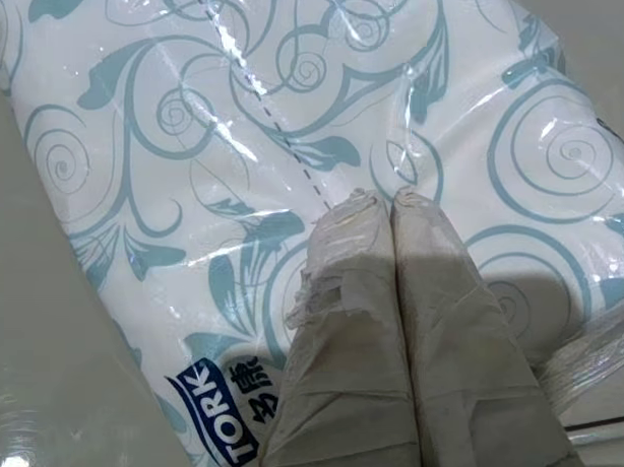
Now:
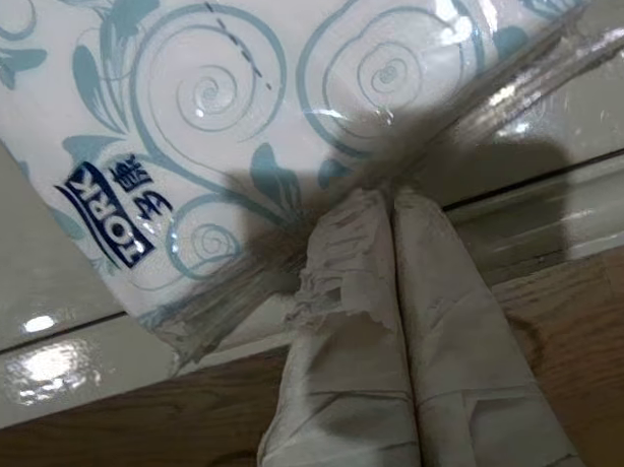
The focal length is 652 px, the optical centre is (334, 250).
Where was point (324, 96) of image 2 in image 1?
hidden
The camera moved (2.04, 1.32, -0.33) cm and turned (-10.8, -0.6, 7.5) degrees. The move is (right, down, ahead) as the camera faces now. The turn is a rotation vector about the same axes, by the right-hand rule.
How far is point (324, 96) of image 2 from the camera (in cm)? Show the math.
Same point in image 1: hidden, so can't triangulate
Depth ≈ 11.1 cm
